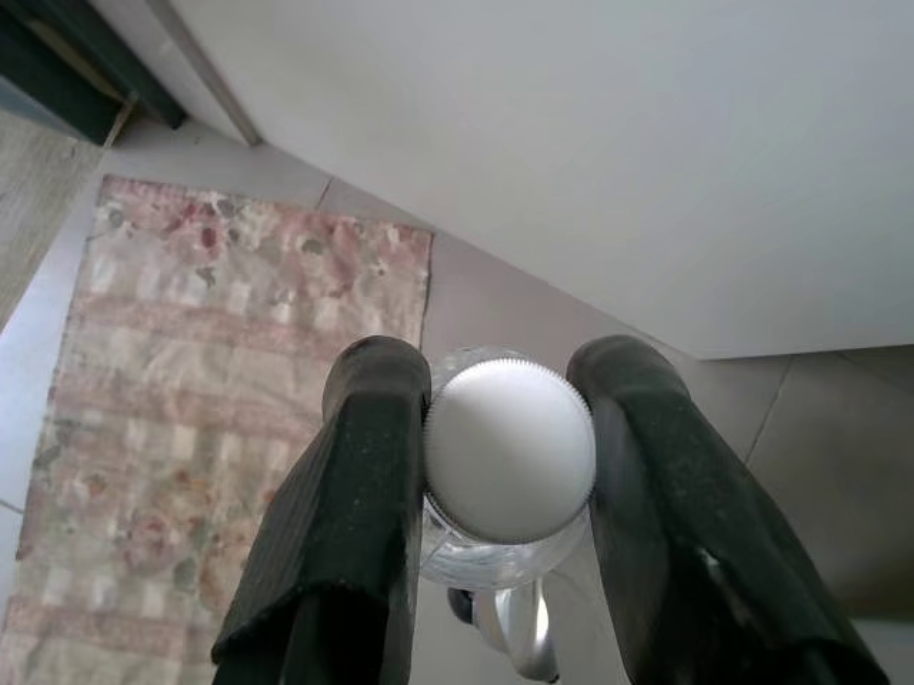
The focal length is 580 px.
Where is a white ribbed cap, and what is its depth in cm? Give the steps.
Position in the image: (509, 428)
Opposite edges: (509, 360), (509, 543)
Apparent size = 543 - 360 = 183 px
Real size ≈ 2.6 cm
Distance = focal length × real size / apparent size = 580 × 2.6 / 183 = 8.2 cm
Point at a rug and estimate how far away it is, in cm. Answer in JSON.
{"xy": [217, 306], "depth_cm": 65.6}
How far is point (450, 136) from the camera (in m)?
0.403
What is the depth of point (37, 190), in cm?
67.6
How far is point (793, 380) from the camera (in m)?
0.671
